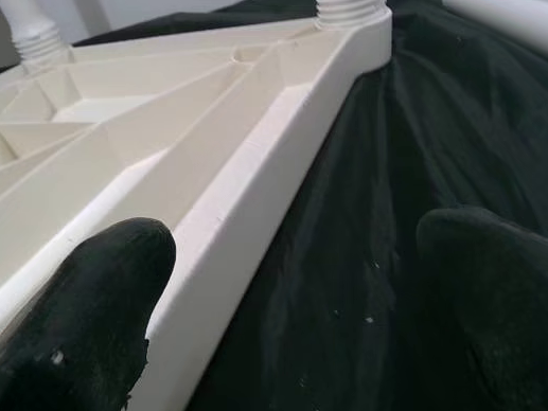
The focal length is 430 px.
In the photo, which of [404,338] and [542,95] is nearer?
[404,338]

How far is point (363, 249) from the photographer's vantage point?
6.10 inches

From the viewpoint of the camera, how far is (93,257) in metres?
0.07

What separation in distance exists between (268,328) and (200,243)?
0.04m

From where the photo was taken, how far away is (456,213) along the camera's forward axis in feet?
0.30

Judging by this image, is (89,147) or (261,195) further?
(89,147)

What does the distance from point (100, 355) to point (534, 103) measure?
213 mm

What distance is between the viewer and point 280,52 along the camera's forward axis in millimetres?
263

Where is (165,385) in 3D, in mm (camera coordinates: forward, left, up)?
(106, 27, -44)

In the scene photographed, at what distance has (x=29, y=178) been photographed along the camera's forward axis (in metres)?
0.19

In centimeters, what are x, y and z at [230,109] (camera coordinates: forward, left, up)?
(20.7, 2.1, 4.7)

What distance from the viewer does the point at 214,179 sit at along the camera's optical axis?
0.18m

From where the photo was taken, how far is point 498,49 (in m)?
0.25

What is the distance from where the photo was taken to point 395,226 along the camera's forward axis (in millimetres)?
161

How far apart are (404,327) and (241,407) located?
51mm

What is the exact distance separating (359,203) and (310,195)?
0.072 feet

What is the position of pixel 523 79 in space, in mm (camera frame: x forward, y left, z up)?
(220, -127, 64)

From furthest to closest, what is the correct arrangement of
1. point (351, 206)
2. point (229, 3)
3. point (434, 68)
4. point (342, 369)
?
point (229, 3), point (434, 68), point (351, 206), point (342, 369)

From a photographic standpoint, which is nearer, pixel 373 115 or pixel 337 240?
pixel 337 240

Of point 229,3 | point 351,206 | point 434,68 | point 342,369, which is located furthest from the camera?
point 229,3

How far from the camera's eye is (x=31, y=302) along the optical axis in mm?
65
